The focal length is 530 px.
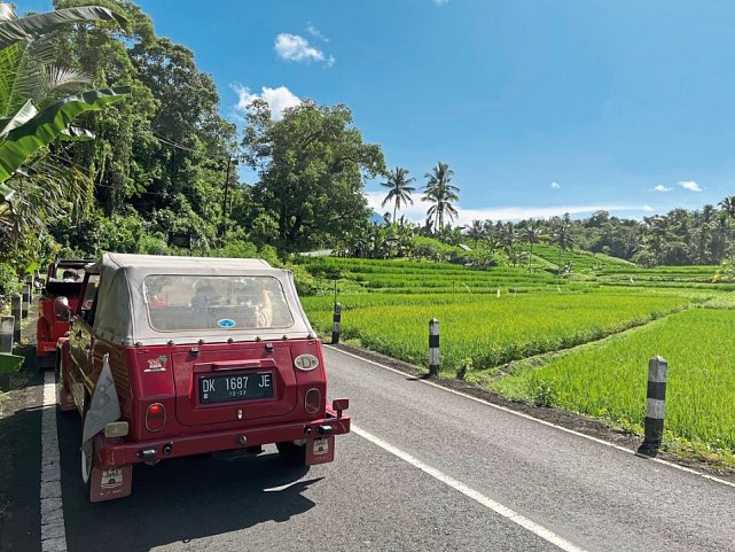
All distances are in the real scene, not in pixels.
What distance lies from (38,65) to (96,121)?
1908cm

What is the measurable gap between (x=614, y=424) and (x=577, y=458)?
1.67 metres

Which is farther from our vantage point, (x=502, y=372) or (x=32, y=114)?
(x=502, y=372)

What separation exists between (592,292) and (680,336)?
1190 inches

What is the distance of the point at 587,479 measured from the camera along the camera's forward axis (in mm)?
4697

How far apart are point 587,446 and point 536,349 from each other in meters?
7.60

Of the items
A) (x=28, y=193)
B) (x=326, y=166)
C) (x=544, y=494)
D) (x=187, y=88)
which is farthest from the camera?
(x=326, y=166)

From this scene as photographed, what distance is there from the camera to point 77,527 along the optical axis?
12.2ft

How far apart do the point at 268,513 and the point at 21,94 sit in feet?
19.3

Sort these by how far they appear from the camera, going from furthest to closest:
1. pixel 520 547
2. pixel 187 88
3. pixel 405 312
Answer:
pixel 187 88, pixel 405 312, pixel 520 547

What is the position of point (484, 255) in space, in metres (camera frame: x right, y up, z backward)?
(16.32, 2.87, -72.92)

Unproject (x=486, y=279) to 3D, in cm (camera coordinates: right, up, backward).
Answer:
(1062, -31, -4653)

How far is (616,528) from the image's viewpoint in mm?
3737

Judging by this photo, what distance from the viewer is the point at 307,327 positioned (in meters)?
4.76

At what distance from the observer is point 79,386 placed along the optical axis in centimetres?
516

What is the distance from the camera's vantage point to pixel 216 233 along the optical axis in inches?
1655

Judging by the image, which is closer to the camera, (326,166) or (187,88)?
(187,88)

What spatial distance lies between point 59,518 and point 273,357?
1.87 metres

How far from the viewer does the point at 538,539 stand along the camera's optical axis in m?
3.54

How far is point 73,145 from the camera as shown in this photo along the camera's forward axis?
81.1 feet

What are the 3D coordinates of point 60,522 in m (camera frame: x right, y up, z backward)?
(-2.17, -1.75, -3.78)

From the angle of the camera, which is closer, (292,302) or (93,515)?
(93,515)

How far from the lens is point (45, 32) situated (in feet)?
18.2
